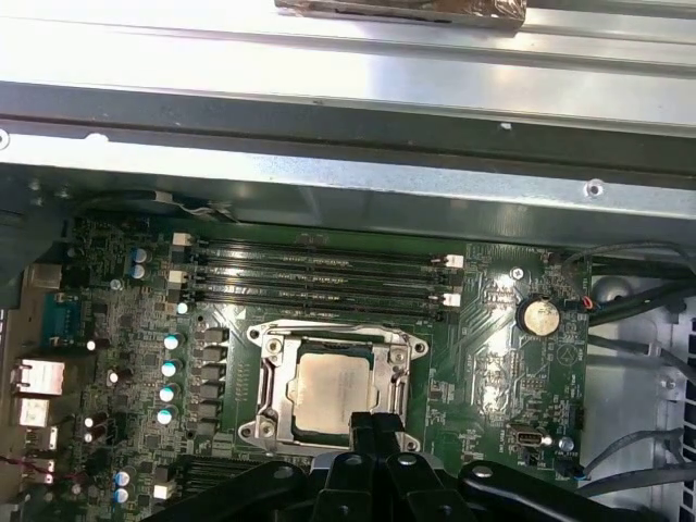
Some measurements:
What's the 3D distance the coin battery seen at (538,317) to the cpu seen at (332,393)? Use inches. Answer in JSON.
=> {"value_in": 4.9}
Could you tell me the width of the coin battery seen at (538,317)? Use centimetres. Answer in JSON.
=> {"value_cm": 2.4}
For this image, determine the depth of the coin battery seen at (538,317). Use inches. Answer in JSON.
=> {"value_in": 9.6}
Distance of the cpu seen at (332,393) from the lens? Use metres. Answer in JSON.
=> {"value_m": 0.241}
